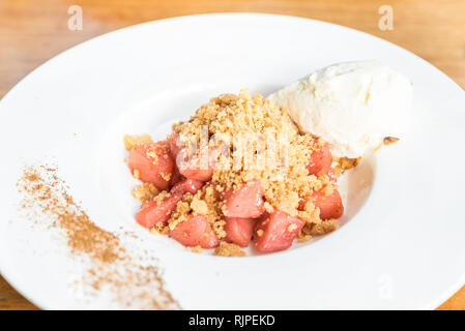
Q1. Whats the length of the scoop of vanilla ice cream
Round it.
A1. Roughly 8 cm

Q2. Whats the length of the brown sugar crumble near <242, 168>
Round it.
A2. Roughly 12 cm

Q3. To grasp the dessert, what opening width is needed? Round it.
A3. Roughly 11 cm

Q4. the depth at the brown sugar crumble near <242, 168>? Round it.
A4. Roughly 40 cm

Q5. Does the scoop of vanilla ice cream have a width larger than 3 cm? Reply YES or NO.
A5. YES

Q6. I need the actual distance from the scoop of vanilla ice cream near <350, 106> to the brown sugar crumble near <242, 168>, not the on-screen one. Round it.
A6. Roughly 7 cm

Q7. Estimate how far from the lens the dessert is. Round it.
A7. Roughly 39 cm

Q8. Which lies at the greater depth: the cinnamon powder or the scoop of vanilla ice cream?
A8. The scoop of vanilla ice cream

